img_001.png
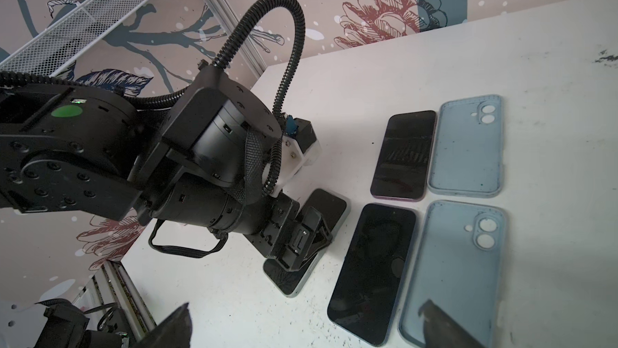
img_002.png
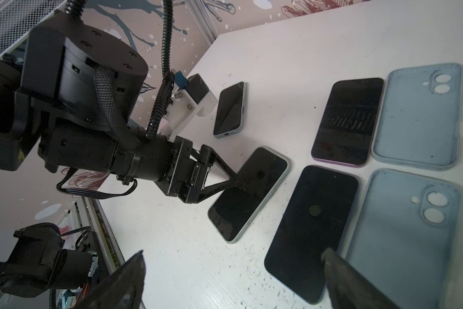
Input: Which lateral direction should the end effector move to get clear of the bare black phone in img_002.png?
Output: left
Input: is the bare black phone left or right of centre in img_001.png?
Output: right
